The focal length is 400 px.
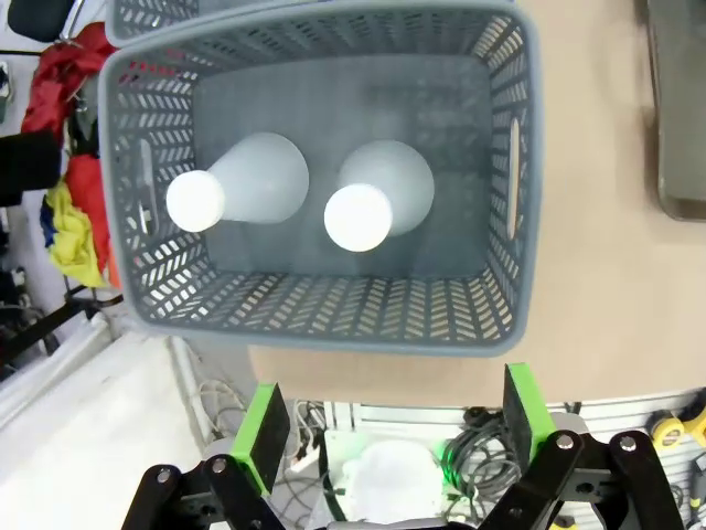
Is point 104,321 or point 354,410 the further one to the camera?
point 104,321

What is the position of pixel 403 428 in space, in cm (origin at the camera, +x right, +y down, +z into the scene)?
(7.4, 25.1, 60.5)

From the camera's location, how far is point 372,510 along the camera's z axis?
1.596ft

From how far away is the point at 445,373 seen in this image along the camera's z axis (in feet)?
1.345

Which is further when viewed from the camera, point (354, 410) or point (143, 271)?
point (354, 410)

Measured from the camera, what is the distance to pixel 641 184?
1.012 ft

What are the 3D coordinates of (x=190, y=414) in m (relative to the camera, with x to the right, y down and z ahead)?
(-0.766, 0.657, 1.654)

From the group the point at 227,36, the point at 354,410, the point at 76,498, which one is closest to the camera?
the point at 227,36

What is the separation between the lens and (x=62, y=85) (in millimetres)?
1049

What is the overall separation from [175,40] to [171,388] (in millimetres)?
1644

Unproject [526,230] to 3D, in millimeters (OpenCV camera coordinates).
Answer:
(103, -25, 228)

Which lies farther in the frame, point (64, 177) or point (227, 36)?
point (64, 177)

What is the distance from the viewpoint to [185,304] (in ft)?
1.092

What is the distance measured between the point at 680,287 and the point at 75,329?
7.462 ft

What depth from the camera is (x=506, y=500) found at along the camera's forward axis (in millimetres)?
74

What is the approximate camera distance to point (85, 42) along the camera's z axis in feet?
3.443

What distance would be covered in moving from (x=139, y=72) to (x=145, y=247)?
14.9 cm

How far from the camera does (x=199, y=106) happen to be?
0.354 metres

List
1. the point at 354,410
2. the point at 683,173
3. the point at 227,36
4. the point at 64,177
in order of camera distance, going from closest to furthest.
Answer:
1. the point at 227,36
2. the point at 683,173
3. the point at 354,410
4. the point at 64,177

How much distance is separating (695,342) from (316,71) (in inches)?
19.88

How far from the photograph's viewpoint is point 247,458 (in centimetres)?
10.1

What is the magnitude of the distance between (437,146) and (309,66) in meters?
0.135

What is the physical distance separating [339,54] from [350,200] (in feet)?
0.574
